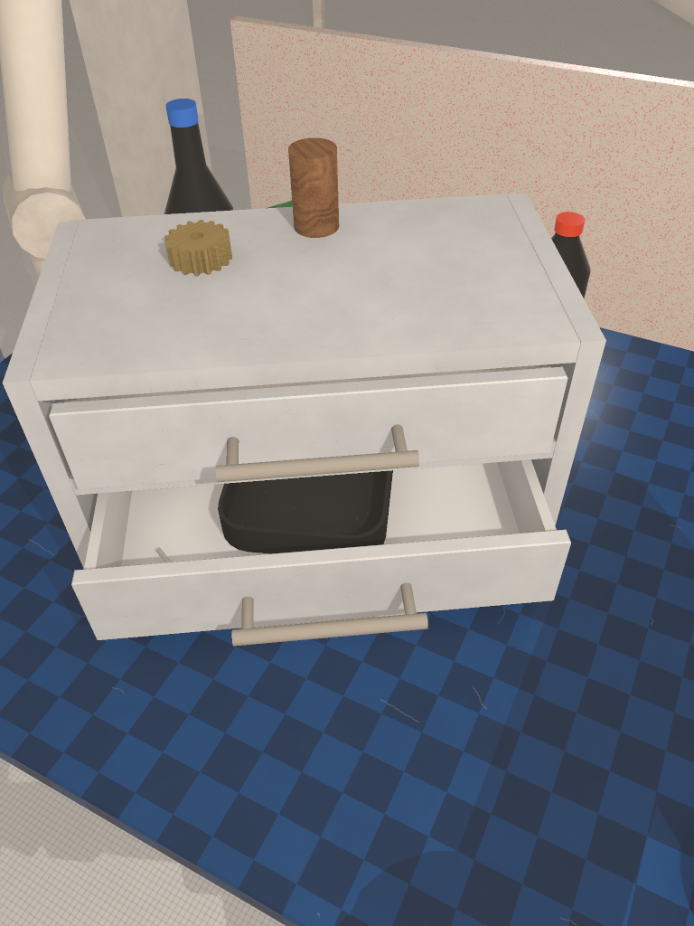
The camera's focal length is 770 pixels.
distance camera to the point at (416, 305) ... 0.54 m
estimated depth of the gear near (198, 248) ... 0.56 m
the point at (39, 533) minus the cylinder near (314, 186) depth ... 0.20 m
